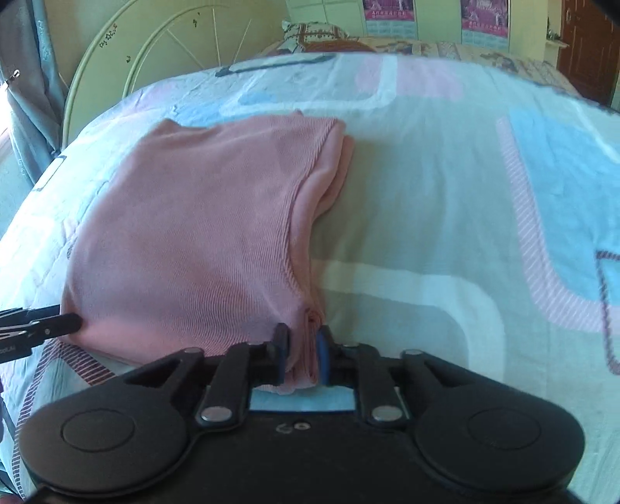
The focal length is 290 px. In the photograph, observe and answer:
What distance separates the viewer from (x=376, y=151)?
25.0cm

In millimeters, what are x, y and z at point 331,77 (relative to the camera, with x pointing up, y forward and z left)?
(279, 366, -42)

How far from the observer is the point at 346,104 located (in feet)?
1.018

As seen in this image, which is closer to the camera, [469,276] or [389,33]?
[469,276]

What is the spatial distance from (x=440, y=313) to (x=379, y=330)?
40 mm

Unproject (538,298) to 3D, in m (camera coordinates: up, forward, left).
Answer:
(-0.023, 0.146, -0.158)

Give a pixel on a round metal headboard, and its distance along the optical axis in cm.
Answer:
(162, 54), 85.4 cm

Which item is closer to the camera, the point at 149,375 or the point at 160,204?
the point at 149,375

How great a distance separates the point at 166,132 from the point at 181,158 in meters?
0.086

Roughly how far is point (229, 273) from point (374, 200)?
0.405 feet

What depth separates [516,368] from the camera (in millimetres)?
129

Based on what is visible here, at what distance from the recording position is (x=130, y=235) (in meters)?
0.209

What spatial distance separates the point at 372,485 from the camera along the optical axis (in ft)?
0.122

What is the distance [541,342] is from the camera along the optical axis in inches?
5.17

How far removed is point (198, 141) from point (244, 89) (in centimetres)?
19.3

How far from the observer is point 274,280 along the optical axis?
0.541 feet

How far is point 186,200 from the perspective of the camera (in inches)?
8.71

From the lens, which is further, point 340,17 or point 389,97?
point 340,17
